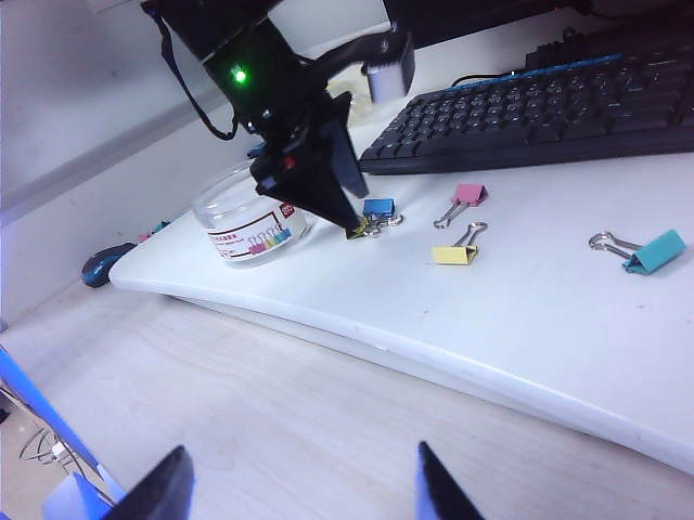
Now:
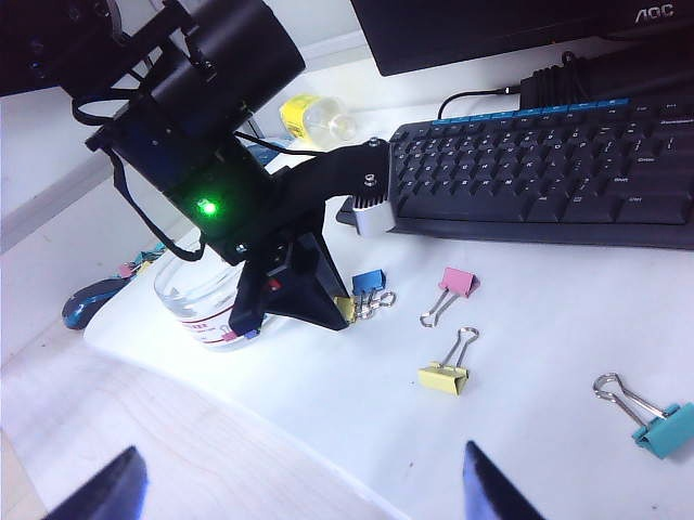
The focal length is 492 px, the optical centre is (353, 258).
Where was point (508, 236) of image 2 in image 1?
[513, 159]
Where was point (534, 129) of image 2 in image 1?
[537, 82]
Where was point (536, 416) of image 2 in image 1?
[538, 268]
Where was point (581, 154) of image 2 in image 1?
[579, 93]
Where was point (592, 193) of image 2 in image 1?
[589, 116]
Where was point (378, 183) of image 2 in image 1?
moved
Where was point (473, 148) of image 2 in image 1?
[483, 101]
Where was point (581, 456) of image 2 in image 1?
[578, 285]
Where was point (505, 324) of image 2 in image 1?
[511, 217]
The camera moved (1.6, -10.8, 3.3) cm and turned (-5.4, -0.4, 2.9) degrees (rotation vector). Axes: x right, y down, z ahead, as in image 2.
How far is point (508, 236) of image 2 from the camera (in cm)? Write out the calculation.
In image 1: (513, 159)
Lens distortion: small
With the camera's turn undone = (513, 159) rotated by (5.4, 0.4, -2.9) degrees = (514, 101)
Disparity in y = 101 - 236 = -135 px
Pixels from centre = 101 - 258 = -157 px
Depth = (focal length * move down - pixels from centre * move ahead) / disparity = (492 * (-10.8) - (-157) * 3.3) / (-135) = (-5313.6 - (-518.1)) / (-135) = -4795.5 / (-135) = 35.5 cm
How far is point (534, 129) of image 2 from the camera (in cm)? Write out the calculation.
In image 1: (537, 82)
Lens distortion: small
With the camera's turn undone = (537, 82) rotated by (5.4, 0.4, -2.9) degrees = (538, 17)
Disparity in y = 17 - 129 = -112 px
Pixels from centre = 17 - 258 = -241 px
Depth = (focal length * move down - pixels from centre * move ahead) / disparity = (492 * (-10.8) - (-241) * 3.3) / (-112) = (-5313.6 - (-795.3)) / (-112) = -4518.3 / (-112) = 40.3 cm
